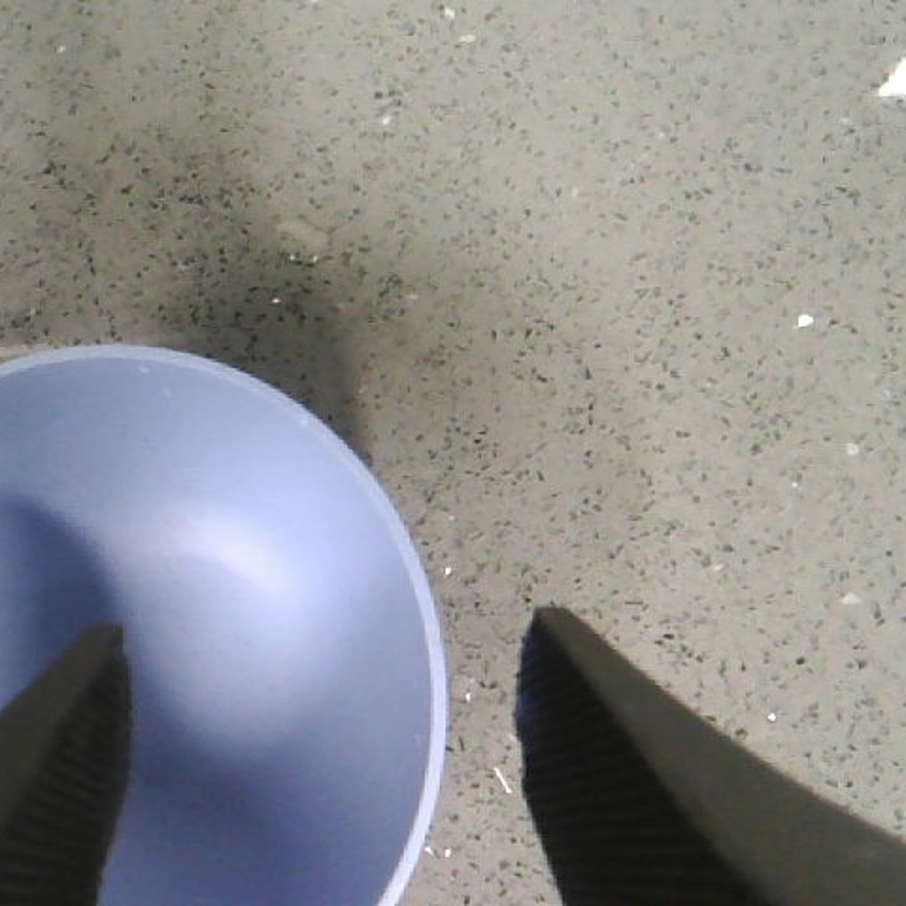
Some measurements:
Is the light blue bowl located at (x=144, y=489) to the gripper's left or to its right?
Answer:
left
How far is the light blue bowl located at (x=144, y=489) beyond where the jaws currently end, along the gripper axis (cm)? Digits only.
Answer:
13.8
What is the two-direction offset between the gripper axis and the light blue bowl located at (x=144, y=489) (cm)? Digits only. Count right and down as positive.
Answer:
(-5.1, 3.4)
